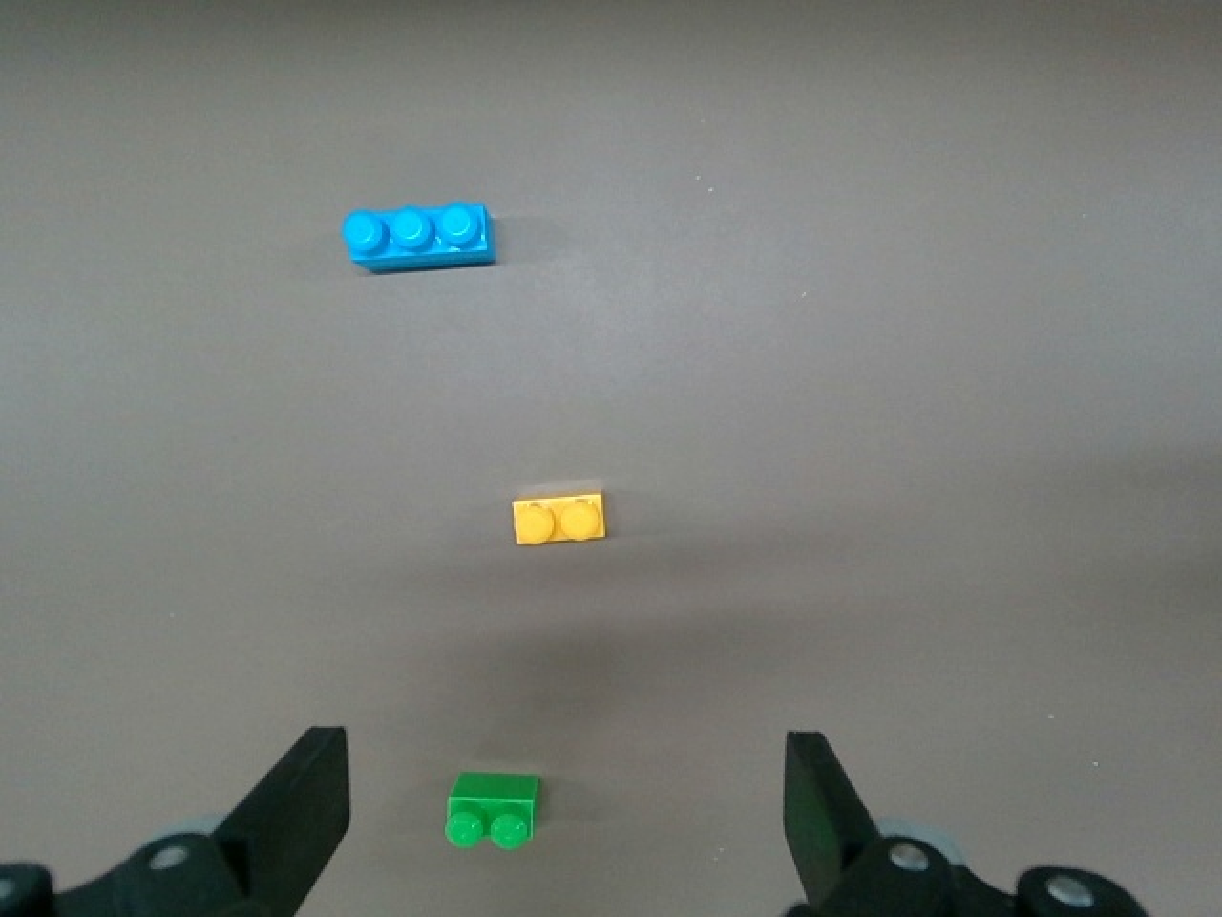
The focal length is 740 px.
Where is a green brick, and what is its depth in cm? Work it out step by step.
Location: (489, 803)
Edge pixels: (446, 808), (532, 813)
Apparent size = sqrt((532 - 446)**2 + (813 - 808)**2) = 86 px
Actual size ~ 6.2 cm
Distance = focal length * actual size / apparent size = 740 * 6.2 / 86 = 53.3 cm
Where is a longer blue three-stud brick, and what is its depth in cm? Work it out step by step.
Location: (413, 237)
Edge pixels: (347, 242), (491, 230)
Apparent size = sqrt((491 - 347)**2 + (242 - 230)**2) = 144 px
Actual size ~ 9.5 cm
Distance = focal length * actual size / apparent size = 740 * 9.5 / 144 = 48.8 cm
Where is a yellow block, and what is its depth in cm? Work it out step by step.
Location: (545, 520)
Edge pixels: (514, 523), (601, 515)
Apparent size = sqrt((601 - 514)**2 + (523 - 515)**2) = 87 px
Actual size ~ 6.0 cm
Distance = focal length * actual size / apparent size = 740 * 6.0 / 87 = 51.0 cm
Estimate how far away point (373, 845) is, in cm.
58.0
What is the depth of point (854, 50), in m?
0.520
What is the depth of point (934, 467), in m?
0.552
